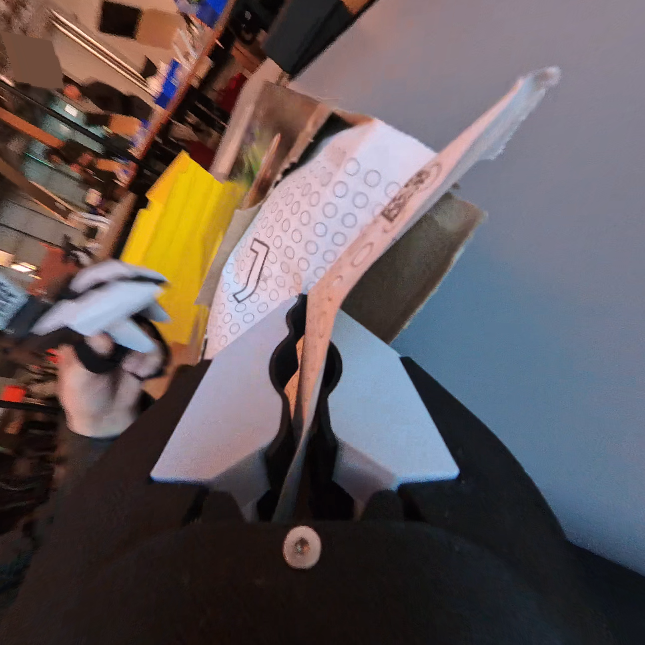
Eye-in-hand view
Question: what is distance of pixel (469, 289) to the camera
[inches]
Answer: Somewhere near 7.5 inches.

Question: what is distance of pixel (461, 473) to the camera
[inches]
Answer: Somewhere near 2.6 inches.

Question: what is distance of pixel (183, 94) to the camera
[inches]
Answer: Somewhere near 97.1 inches.

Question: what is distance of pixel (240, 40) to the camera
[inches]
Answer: Somewhere near 116.4 inches.

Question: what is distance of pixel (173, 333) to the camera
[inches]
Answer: Somewhere near 18.3 inches.

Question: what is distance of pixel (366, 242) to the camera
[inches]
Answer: Somewhere near 3.9 inches.

